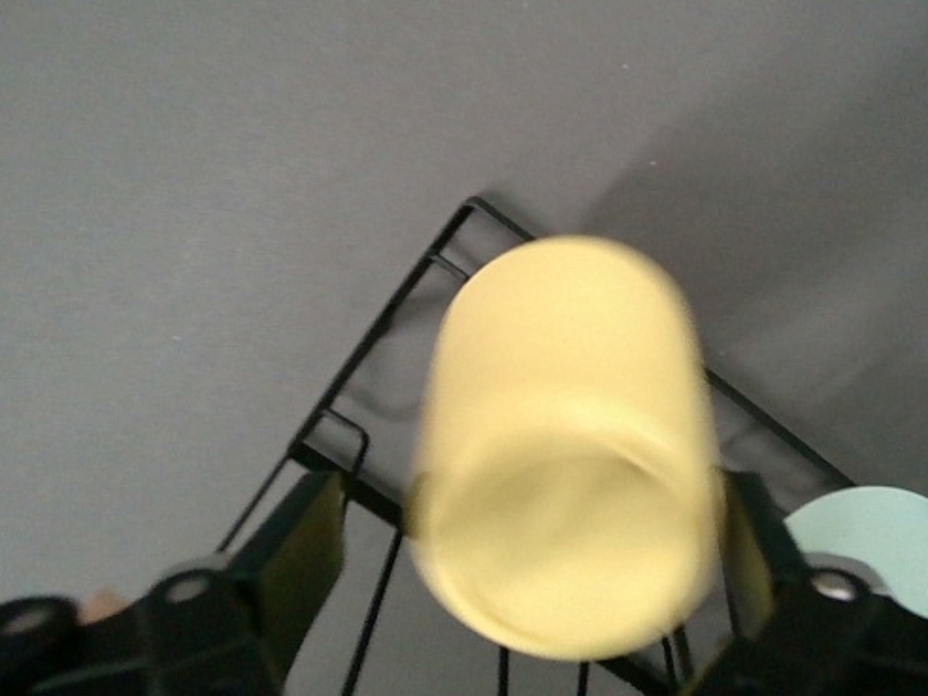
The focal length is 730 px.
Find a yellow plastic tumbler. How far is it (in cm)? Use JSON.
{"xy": [566, 498], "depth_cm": 14.1}
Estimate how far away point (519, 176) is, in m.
0.276
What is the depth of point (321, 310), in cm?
28.7
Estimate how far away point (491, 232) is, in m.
0.281
